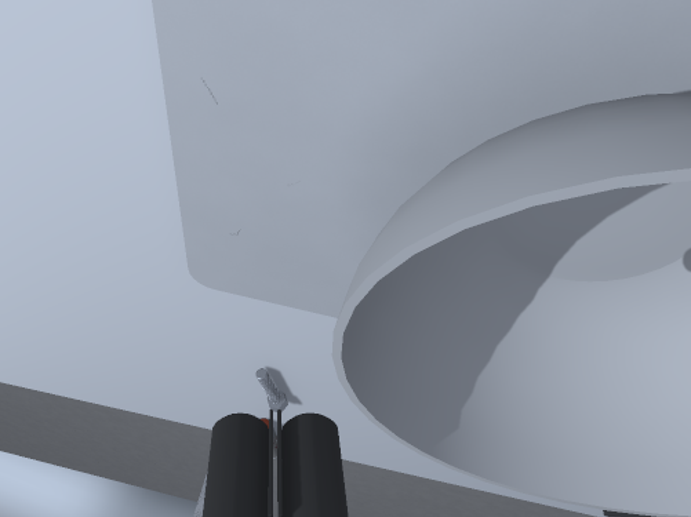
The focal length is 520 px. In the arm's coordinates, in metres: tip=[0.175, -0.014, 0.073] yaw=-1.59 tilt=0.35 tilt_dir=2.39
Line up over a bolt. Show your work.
Bolt: pixel (272, 390)
Spot straight below the gripper: (356, 92)
Offset right in the picture: about -0.029 m
Offset up in the picture: about -0.242 m
Picture right, in the arm's axes = (cos(yaw), sin(yaw)) = (cos(-1.59), sin(-1.59)) = (-0.019, -1.000)
Picture up, in the arm's axes = (-sin(yaw), cos(yaw)) = (1.000, -0.019)
Move = offset right * picture right + offset up * picture up = -0.029 * (-0.019, -1.000) + (-0.242) * (1.000, -0.019) = (-0.241, 0.034) m
Goal = tip + move = (0.175, -0.014) + (-0.241, 0.034) = (-0.066, 0.020) m
Distance to move = sqrt((-0.241)^2 + 0.034^2) = 0.243 m
Already lined up (within 0.02 m)? 0.243 >= 0.02, so no
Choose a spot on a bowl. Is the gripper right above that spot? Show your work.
Bowl: pixel (555, 310)
Spot straight below the gripper: (356, 92)
Offset right in the picture: about 0.097 m
Offset up in the picture: about -0.089 m
Picture right, in the arm's axes = (cos(yaw), sin(yaw)) = (cos(-1.59), sin(-1.59)) = (-0.019, -1.000)
Picture up, in the arm's axes = (-sin(yaw), cos(yaw)) = (1.000, -0.019)
Move = offset right * picture right + offset up * picture up = 0.097 * (-0.019, -1.000) + (-0.089) * (1.000, -0.019) = (-0.091, -0.095) m
Goal = tip + move = (0.175, -0.014) + (-0.091, -0.095) = (0.084, -0.109) m
Distance to move = sqrt((-0.091)^2 + (-0.095)^2) = 0.132 m
Lined up (within 0.02 m)? 0.132 >= 0.02, so no
